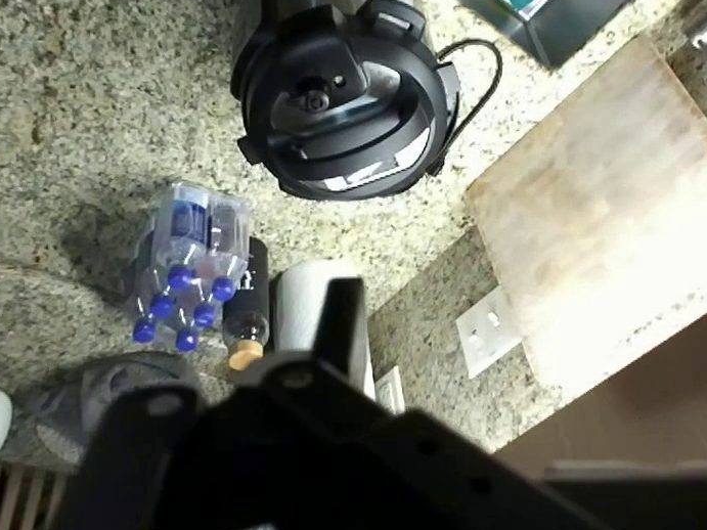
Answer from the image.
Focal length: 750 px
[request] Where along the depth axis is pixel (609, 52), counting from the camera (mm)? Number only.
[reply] 1055
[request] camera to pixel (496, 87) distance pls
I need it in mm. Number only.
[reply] 1085
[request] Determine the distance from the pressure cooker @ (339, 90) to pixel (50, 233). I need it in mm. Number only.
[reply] 659
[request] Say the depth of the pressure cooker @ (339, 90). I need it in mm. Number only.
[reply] 764
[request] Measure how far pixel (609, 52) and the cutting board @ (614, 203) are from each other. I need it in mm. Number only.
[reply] 239
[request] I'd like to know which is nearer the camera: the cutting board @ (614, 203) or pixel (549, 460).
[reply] pixel (549, 460)
